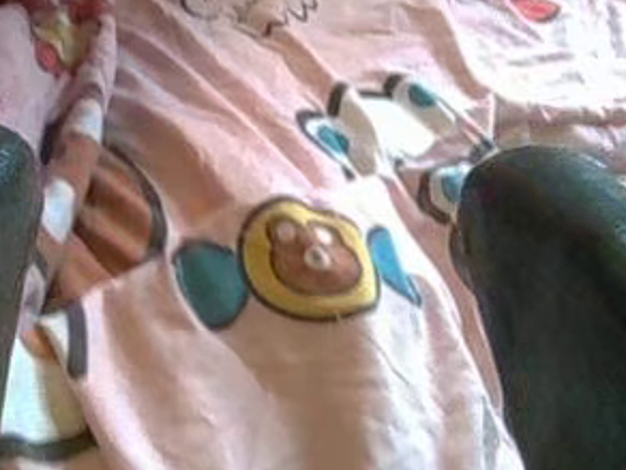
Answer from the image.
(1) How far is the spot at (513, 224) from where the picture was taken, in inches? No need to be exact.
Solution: Depth: 4 in.
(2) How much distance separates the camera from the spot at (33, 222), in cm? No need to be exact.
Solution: The depth is 10 cm.
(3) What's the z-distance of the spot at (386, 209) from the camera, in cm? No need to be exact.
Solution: It's about 54 cm away.
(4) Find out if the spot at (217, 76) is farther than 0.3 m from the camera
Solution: yep
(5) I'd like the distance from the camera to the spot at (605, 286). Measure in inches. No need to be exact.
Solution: I'd say 3 in.
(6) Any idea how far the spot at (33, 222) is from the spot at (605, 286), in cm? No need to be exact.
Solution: ~6 cm
